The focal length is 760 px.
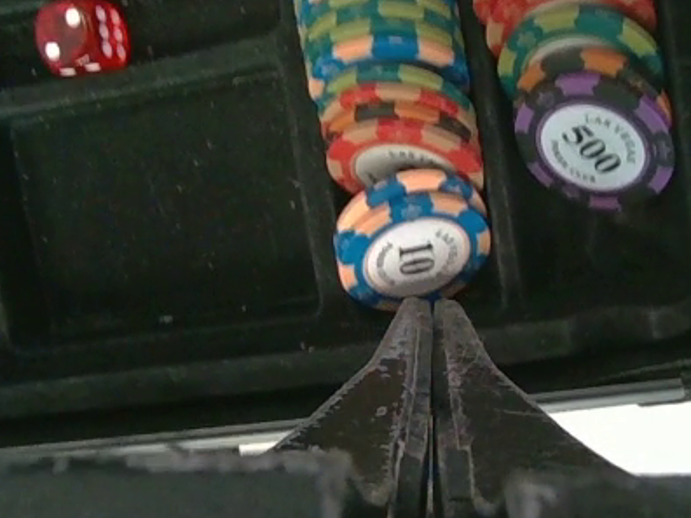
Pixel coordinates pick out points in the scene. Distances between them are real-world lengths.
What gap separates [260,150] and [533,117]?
0.079 m

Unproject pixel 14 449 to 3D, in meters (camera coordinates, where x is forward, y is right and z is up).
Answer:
(0.207, -0.084, -0.049)

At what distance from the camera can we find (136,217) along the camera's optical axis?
23.1 cm

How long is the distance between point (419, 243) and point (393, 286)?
1.6 centimetres

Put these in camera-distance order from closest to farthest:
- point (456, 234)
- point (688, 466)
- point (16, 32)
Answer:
point (456, 234)
point (688, 466)
point (16, 32)

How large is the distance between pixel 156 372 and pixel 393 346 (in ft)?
0.345

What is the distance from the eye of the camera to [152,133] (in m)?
0.225

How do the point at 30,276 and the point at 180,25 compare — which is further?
the point at 30,276

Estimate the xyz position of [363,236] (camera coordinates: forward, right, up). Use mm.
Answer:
(183, 5, 6)

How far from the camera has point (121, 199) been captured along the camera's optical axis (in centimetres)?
23.2

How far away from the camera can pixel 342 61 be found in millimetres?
172

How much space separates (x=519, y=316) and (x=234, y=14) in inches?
4.49

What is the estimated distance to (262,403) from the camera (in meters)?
0.191

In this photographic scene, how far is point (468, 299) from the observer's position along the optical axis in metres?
0.198

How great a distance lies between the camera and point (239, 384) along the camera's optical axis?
195 millimetres

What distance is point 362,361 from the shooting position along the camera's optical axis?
18.6cm

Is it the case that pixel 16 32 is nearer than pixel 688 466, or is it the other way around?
pixel 688 466

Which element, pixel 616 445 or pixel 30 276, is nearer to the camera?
pixel 616 445

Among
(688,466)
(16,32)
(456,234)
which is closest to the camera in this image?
(456,234)

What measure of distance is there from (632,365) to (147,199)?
145mm

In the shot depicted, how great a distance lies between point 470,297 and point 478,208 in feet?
0.085

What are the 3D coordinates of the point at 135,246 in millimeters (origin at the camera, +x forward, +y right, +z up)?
(233, -62, 4)

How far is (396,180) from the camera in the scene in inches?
7.05
